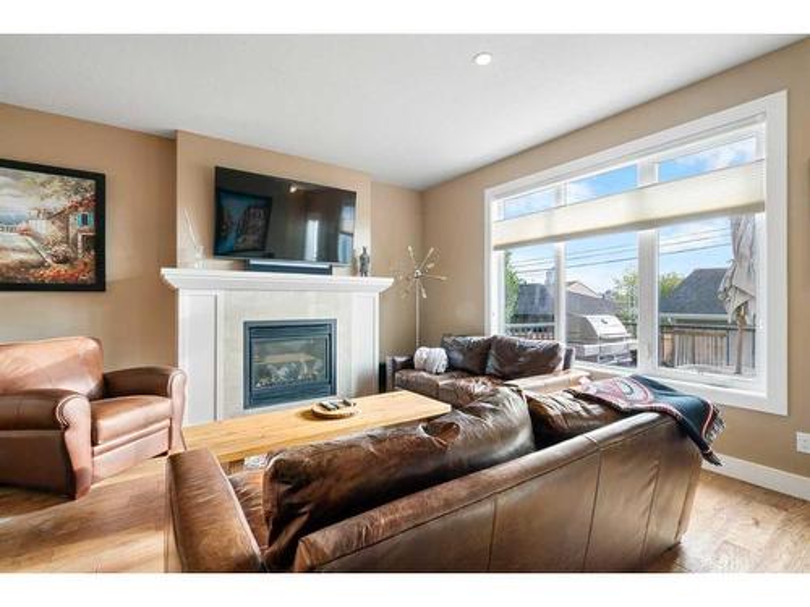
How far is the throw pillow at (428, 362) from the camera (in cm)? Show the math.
Endpoints: (413, 360), (448, 360)
Physical size ~ 34.2 cm
Size in pixels = 448 - 413 = 35 px
Focal length ~ 380 px
Depth = focal length * physical size / size in pixels = 380 * 34.2 / 35 = 371.3 cm
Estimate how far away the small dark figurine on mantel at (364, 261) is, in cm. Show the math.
Endpoints: (364, 246), (364, 276)
Physical size ~ 33.5 cm
Size in pixels = 276 - 246 = 30 px
Depth = focal length * physical size / size in pixels = 380 * 33.5 / 30 = 424.3 cm
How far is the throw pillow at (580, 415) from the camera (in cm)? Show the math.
Endpoints: (534, 436), (623, 416)
Physical size ~ 30.4 cm
Size in pixels = sqrt((623 - 534)**2 + (436 - 416)**2) = 91 px
Depth = focal length * physical size / size in pixels = 380 * 30.4 / 91 = 126.9 cm
